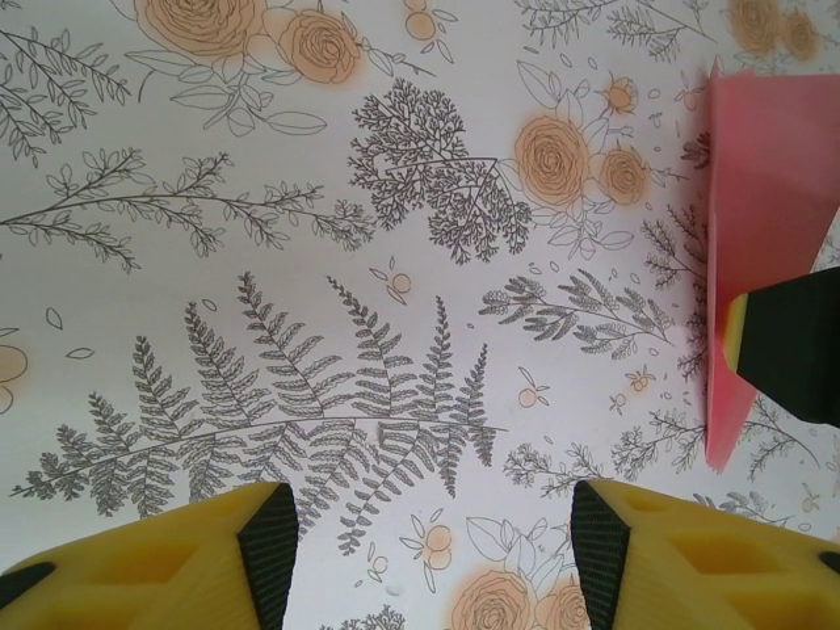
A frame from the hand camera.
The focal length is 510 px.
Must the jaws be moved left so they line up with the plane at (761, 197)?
Nope.
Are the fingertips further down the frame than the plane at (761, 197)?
Yep.
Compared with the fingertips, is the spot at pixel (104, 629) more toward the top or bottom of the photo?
Bottom.
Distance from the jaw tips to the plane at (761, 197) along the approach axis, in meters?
0.193 m forward.
